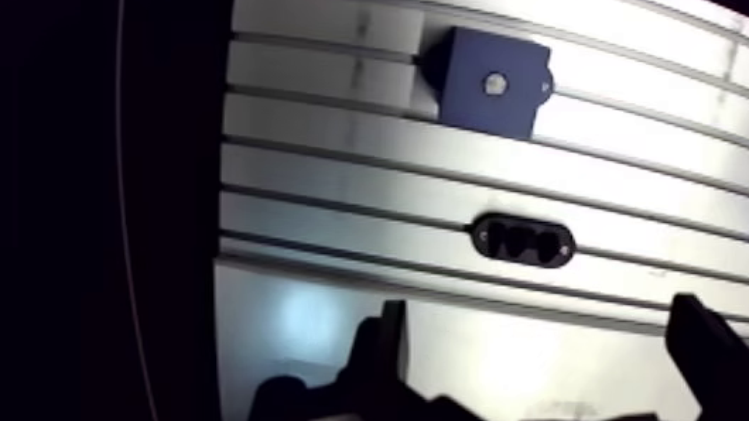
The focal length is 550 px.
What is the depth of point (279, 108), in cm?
47.4
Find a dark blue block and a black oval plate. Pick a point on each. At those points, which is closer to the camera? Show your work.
Dark blue block: pixel (489, 81), depth ≈ 39.6 cm
Black oval plate: pixel (523, 240), depth ≈ 51.5 cm
Depths: 39.6 < 51.5
Answer: dark blue block
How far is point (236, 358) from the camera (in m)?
0.58
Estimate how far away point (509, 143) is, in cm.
49.0
